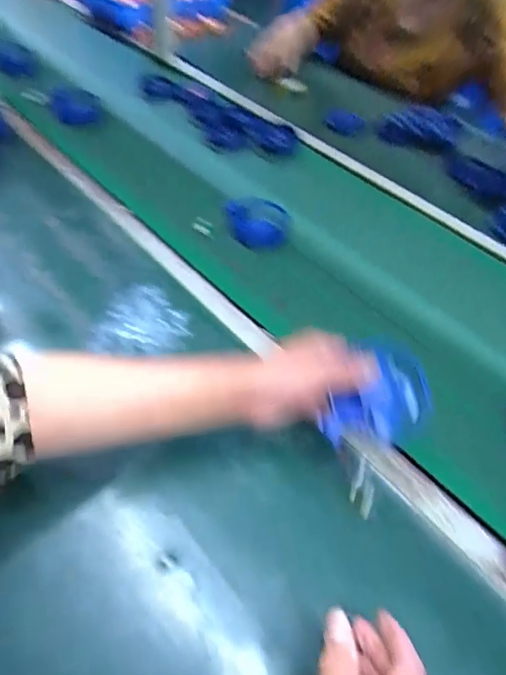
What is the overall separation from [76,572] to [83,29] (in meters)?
1.405

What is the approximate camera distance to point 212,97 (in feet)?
2.861

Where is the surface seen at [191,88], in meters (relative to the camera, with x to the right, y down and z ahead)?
(-0.132, -0.534, 0.900)

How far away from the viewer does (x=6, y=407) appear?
306mm

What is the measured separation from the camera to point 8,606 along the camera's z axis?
340 millimetres

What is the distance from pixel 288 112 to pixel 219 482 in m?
0.916

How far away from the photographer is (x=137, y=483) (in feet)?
1.321

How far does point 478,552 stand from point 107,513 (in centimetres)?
34.2

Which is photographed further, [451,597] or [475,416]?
[475,416]

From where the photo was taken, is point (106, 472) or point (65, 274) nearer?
point (106, 472)

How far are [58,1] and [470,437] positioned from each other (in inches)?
59.81

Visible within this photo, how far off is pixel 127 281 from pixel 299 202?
1.333 ft

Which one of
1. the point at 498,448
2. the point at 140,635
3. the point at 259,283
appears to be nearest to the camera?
the point at 140,635

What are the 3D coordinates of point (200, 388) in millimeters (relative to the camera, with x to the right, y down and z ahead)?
(-44, 43, 353)

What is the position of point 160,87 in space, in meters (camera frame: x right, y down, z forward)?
(-0.206, -0.553, 0.930)

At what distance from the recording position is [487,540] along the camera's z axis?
0.399m

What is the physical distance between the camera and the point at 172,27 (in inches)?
42.81

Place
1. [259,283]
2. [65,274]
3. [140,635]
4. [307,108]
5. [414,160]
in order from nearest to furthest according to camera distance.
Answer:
[140,635] → [65,274] → [259,283] → [414,160] → [307,108]

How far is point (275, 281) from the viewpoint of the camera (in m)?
0.697

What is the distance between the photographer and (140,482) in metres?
0.403

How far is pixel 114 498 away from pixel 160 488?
0.142 ft

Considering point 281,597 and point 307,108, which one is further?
point 307,108

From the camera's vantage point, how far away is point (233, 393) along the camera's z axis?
0.354 meters
